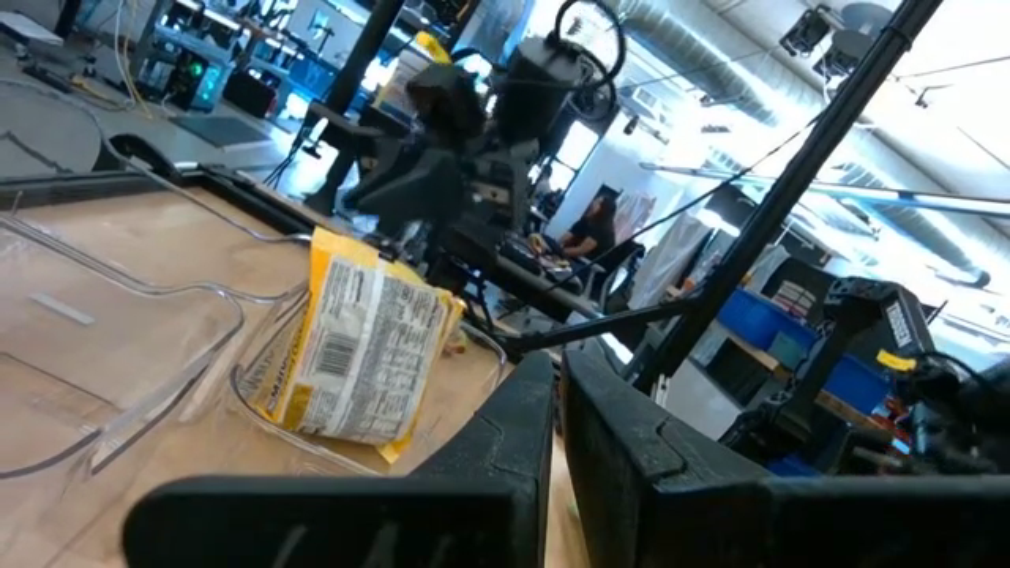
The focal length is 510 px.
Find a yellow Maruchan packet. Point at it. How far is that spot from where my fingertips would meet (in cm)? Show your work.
Where the fingertips would meet: pixel (556, 378), depth: about 11.0 cm
Yellow Maruchan packet: pixel (344, 392), depth: about 36.1 cm
Ahead = object depth - fingertip depth = 36.1 - 11.0 = 25.1 cm
Right of the fingertips: about -12.7 cm
Down from the fingertips: about 5.4 cm
Straight-line distance = sqrt(ahead^2 + right^2 + down^2) = sqrt(25.1^2 + (-12.7)^2 + 5.4^2) = 28.6 cm
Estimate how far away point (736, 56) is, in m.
4.335
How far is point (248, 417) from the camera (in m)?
0.352
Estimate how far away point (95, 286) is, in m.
0.381
